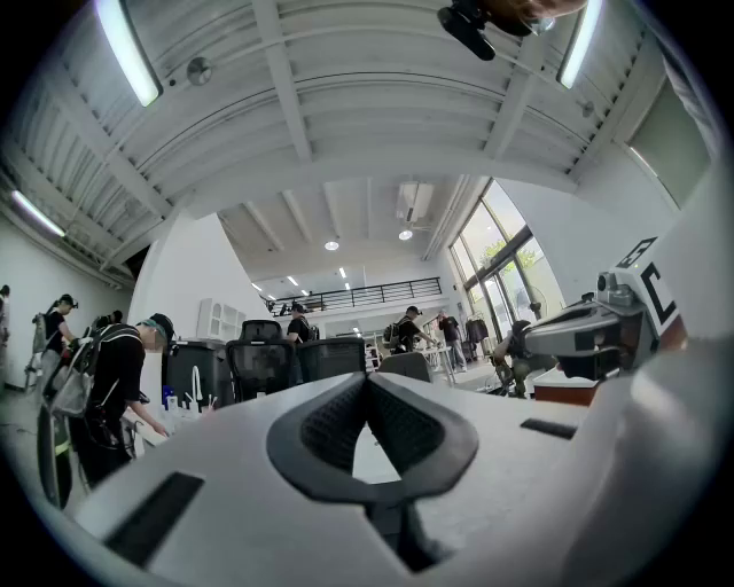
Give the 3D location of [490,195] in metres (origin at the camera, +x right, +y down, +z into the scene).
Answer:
(3.463, -2.631, 3.866)

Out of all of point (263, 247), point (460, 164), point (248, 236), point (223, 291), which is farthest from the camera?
point (263, 247)

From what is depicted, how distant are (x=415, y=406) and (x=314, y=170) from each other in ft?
5.714

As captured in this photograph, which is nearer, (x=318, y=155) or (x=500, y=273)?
(x=318, y=155)

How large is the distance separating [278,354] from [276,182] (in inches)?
57.92

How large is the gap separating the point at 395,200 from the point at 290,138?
4909 mm

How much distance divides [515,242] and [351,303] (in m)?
5.960

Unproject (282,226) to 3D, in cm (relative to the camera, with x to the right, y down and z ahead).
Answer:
(-313.4, -235.1, 586.8)

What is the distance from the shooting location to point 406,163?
1.372 m

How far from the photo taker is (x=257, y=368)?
107.0 cm

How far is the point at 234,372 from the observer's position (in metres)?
0.995

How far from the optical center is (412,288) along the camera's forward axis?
7.214 metres

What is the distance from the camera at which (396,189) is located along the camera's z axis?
16.633 ft

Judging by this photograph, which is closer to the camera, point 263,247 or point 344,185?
point 344,185

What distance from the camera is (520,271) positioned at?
344.1cm

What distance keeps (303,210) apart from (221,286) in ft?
12.717

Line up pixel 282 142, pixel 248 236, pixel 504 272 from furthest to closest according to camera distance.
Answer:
pixel 248 236 > pixel 504 272 > pixel 282 142

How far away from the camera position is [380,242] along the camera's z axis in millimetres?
7415

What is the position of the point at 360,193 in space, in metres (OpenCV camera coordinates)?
(-0.189, -3.084, 5.104)

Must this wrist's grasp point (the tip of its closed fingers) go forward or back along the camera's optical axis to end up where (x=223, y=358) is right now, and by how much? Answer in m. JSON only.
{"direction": "forward", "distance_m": 1.100}

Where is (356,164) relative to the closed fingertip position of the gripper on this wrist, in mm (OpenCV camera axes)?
(-101, -1166, 1229)

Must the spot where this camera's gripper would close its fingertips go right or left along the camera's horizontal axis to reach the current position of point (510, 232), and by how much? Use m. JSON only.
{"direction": "right", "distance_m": 3.643}

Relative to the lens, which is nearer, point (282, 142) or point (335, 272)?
point (282, 142)

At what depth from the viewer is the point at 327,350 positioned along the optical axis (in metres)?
1.152

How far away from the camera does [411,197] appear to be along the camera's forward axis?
16.843 ft

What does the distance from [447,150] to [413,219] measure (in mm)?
4592

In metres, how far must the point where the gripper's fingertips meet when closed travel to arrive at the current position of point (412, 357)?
1.185
